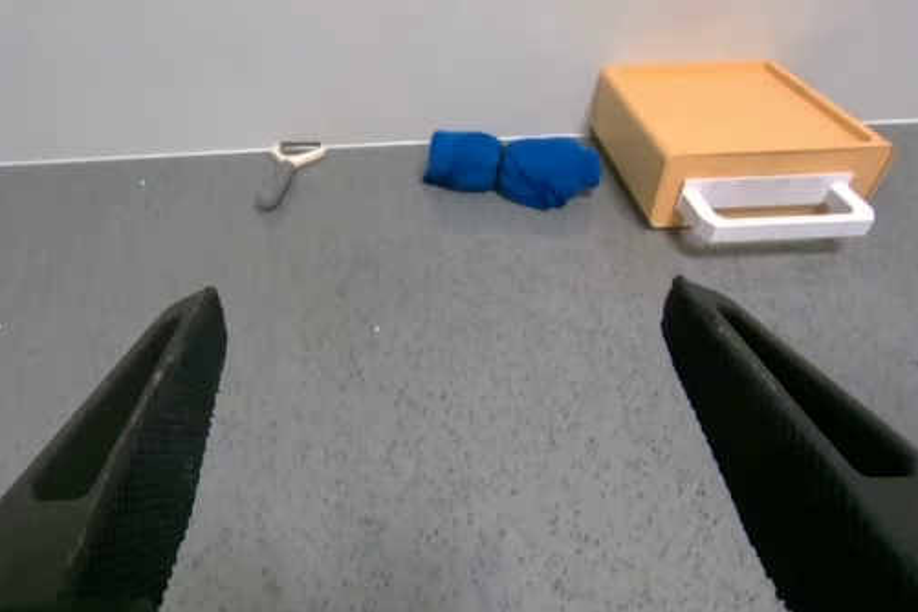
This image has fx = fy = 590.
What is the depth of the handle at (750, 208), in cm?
48.8
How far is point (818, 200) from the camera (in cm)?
52.8
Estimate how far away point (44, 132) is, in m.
0.688
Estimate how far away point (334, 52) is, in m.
0.641
